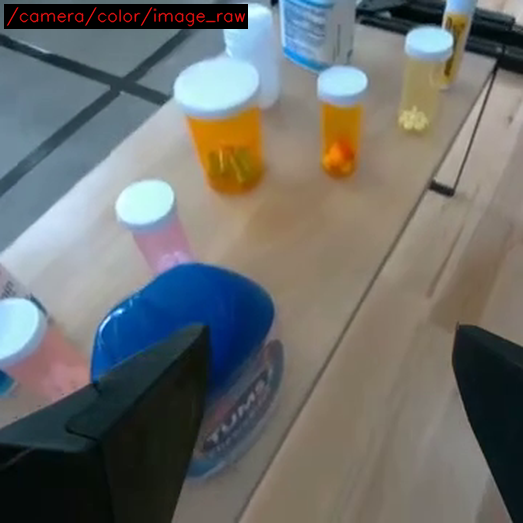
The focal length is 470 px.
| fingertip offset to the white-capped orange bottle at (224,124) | left: 5.1 cm, then up: 4.0 cm, then forward: 16.6 cm |
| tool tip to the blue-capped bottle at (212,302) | 5.0 cm |
